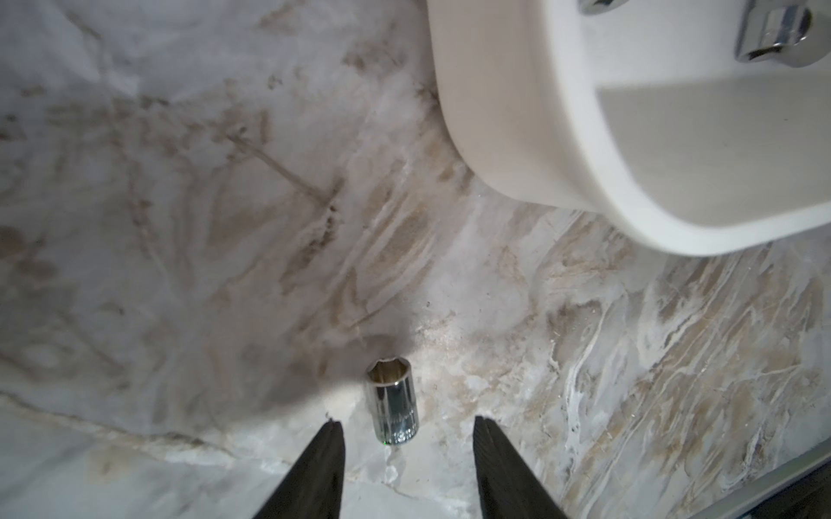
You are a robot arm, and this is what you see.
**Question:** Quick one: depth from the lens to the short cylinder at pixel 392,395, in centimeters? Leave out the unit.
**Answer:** 10.4

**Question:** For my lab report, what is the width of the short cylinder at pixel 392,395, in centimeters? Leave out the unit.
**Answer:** 1.8

